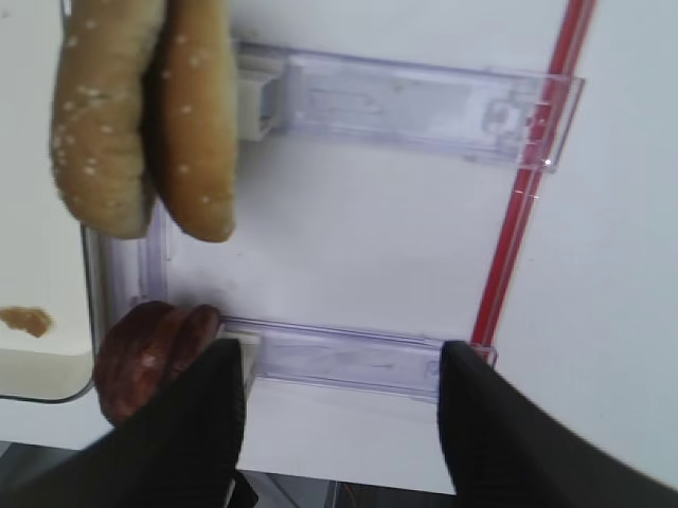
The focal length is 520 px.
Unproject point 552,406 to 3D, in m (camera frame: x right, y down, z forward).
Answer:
(0.111, 0.090, 0.276)

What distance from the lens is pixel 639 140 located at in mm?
214

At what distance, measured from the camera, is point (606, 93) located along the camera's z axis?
8.16 inches

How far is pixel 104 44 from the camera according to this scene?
12.8 cm

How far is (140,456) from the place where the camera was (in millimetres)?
73

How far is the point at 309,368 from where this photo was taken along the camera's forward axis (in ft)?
0.89

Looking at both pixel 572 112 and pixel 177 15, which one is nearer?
pixel 177 15

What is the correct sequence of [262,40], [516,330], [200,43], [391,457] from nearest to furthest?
1. [200,43]
2. [262,40]
3. [516,330]
4. [391,457]

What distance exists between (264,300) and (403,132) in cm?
10.6

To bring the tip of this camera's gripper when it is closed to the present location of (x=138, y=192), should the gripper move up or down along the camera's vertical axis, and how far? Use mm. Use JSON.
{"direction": "up", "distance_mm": 45}

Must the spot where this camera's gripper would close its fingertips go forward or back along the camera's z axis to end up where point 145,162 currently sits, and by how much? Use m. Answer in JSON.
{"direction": "forward", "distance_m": 0.033}

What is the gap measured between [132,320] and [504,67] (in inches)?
7.23

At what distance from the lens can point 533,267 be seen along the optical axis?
242 mm

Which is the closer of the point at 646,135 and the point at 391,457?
the point at 646,135

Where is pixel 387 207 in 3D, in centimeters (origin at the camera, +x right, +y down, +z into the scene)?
(2.0, -1.3, 23.2)

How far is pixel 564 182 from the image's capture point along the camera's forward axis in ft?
0.73

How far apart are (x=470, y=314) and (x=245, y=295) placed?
0.365ft

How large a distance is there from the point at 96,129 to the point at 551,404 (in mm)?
253

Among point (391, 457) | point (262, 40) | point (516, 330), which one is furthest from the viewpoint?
point (391, 457)

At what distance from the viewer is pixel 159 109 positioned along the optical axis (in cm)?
14.3

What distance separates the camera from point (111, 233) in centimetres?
15.2

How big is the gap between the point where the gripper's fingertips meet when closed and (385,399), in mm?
170

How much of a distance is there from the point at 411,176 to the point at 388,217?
0.86 inches

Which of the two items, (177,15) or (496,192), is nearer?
(177,15)

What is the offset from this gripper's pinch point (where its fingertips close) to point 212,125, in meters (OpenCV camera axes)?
(-0.035, -0.064, 0.021)

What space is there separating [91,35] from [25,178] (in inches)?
5.20

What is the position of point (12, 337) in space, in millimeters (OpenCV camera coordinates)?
(-171, 51, 270)
